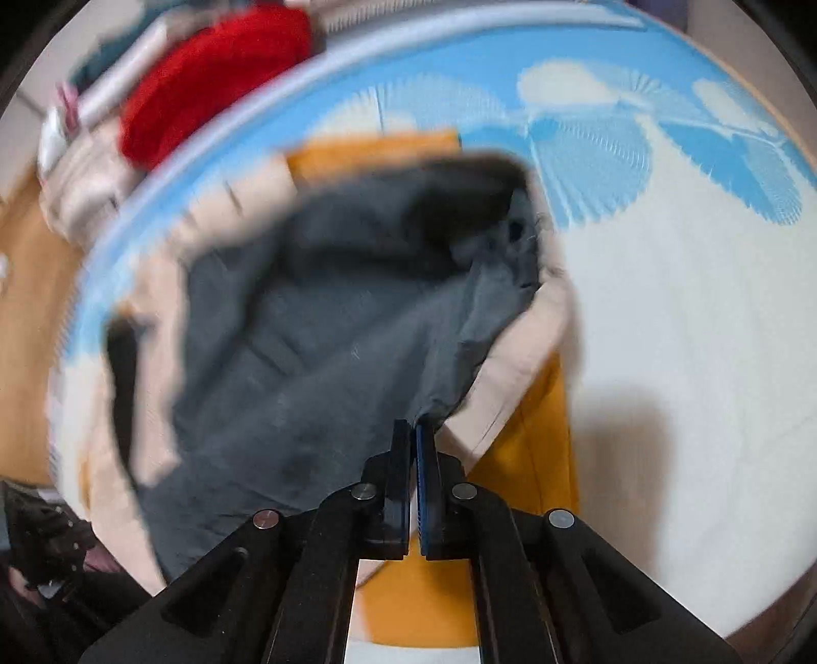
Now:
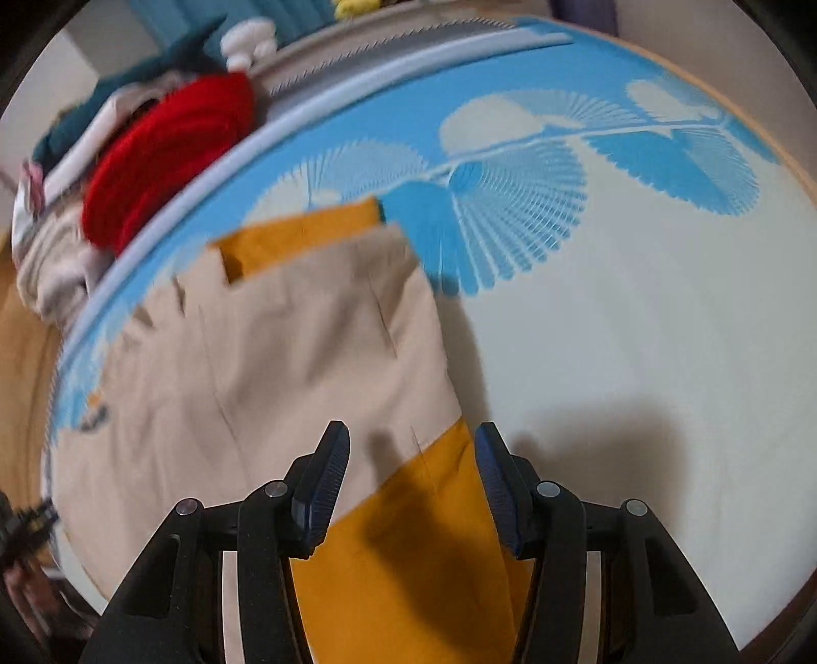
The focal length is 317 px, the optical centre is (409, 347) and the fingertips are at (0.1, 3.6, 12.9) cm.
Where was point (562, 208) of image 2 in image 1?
[630, 174]
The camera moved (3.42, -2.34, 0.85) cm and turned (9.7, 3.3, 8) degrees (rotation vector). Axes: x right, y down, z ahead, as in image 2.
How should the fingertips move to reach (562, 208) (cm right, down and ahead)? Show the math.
Match in image 1: (630, 174)
Lens distortion: too large to triangulate
Depth ≈ 21.4 cm
Right of the camera ≈ 12.2 cm
Down from the camera ≈ -11.1 cm
From the fingertips = (right, down, depth) - fingertips = (12.2, -11.1, 21.4) - (0.1, 3.6, 12.9) = (12.1, -14.7, 8.5) cm
Is that point where the fingertips would close? no
